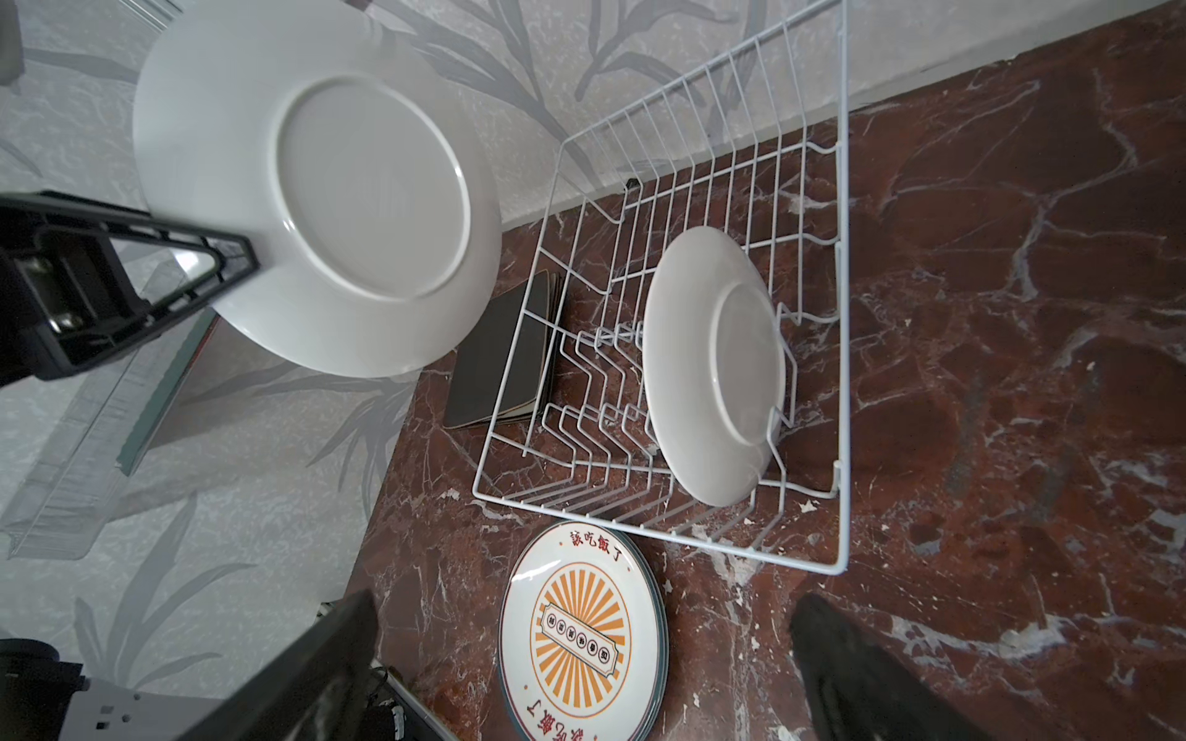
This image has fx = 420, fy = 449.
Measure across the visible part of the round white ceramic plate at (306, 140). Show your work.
Real size ≈ 12.7 cm
Opposite edges: (238, 233), (451, 91)
Apparent size = sqrt((451 - 238)^2 + (233 - 91)^2) = 256 px
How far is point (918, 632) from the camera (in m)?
0.282
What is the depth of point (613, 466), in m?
0.477
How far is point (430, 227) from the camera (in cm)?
22.7
